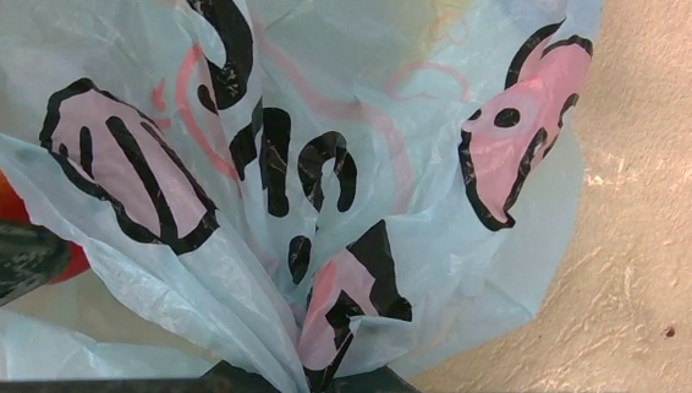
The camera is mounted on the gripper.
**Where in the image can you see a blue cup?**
Not visible.

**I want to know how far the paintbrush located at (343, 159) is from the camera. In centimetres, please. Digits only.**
No paintbrush in this image.

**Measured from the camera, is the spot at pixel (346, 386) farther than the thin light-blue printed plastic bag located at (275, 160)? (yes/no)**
No.

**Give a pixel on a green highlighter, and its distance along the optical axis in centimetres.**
No green highlighter in this image.

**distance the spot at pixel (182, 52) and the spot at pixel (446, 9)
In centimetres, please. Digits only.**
6.6

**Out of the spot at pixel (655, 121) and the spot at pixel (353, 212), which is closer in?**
spot at pixel (353, 212)

